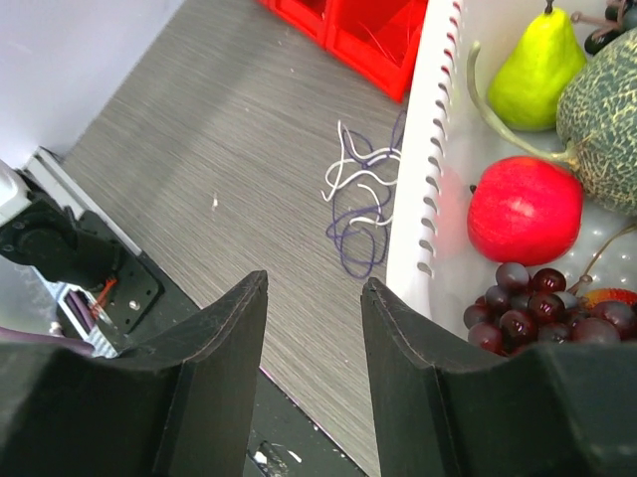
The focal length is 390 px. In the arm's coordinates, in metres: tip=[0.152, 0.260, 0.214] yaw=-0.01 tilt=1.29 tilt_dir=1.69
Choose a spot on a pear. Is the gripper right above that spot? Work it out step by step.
Pear: at (547, 59)
Going straight down, the gripper lands at: (415, 343)
Gap right in the picture ≈ 0.123 m
Gap up in the picture ≈ 0.176 m
Picture right, in the arm's axes = (cos(yaw), sin(yaw)) = (cos(-0.01), sin(-0.01)) = (1.000, -0.010)
Picture up, in the arm's axes = (-sin(yaw), cos(yaw)) = (0.010, 1.000)
Move = gap right * picture right + gap up * picture up = 0.123 * (1.000, -0.010) + 0.176 * (0.010, 1.000) = (0.125, 0.175) m
Goal = tip + move = (0.152, 0.260) + (0.125, 0.175) = (0.277, 0.435) m
Length of the move = sqrt(0.125^2 + 0.175^2) = 0.215 m
Lined up (within 0.02 m)? 0.215 >= 0.02, so no
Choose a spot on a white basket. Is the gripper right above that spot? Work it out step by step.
White basket: at (436, 211)
Going straight down, the gripper lands at: (415, 343)
Gap right in the picture ≈ 0.041 m
Gap up in the picture ≈ 0.052 m
Picture right, in the arm's axes = (cos(yaw), sin(yaw)) = (cos(-0.01), sin(-0.01)) = (1.000, -0.010)
Picture up, in the arm's axes = (-sin(yaw), cos(yaw)) = (0.010, 1.000)
Move = gap right * picture right + gap up * picture up = 0.041 * (1.000, -0.010) + 0.052 * (0.010, 1.000) = (0.042, 0.052) m
Goal = tip + move = (0.152, 0.260) + (0.042, 0.052) = (0.194, 0.312) m
Length of the move = sqrt(0.042^2 + 0.052^2) = 0.067 m
Lined up (within 0.02 m)? 0.067 >= 0.02, so no
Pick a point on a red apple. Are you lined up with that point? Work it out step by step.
Red apple: at (528, 201)
Going straight down, the gripper lands at: (415, 343)
Gap right in the picture ≈ 0.092 m
Gap up in the picture ≈ 0.074 m
Picture right, in the arm's axes = (cos(yaw), sin(yaw)) = (cos(-0.01), sin(-0.01)) = (1.000, -0.010)
Picture up, in the arm's axes = (-sin(yaw), cos(yaw)) = (0.010, 1.000)
Move = gap right * picture right + gap up * picture up = 0.092 * (1.000, -0.010) + 0.074 * (0.010, 1.000) = (0.093, 0.073) m
Goal = tip + move = (0.152, 0.260) + (0.093, 0.073) = (0.245, 0.333) m
Length of the move = sqrt(0.093^2 + 0.073^2) = 0.118 m
Lined up (within 0.02 m)? 0.118 >= 0.02, so no
